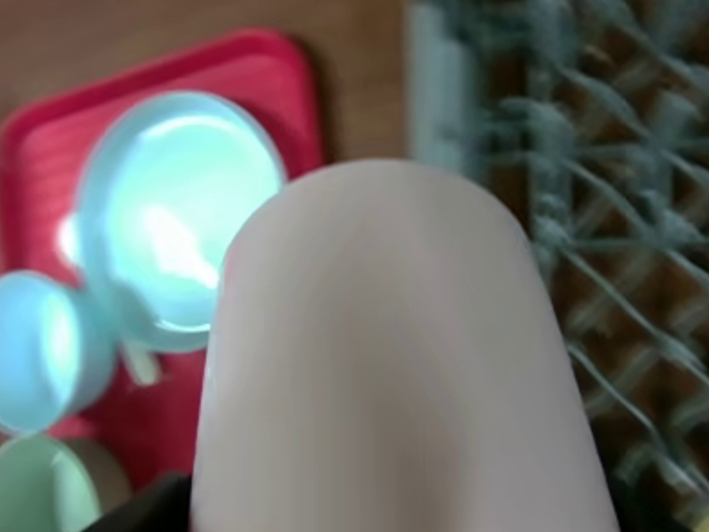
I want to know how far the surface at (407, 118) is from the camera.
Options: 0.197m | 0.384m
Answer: 0.384m
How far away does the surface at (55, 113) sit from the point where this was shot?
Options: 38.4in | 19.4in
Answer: 19.4in
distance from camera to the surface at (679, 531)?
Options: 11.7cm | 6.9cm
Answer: 6.9cm
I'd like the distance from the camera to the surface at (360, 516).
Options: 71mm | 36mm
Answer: 71mm
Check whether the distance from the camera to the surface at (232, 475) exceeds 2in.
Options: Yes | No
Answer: Yes
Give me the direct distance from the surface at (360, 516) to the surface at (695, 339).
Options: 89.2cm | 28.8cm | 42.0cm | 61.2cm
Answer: 28.8cm
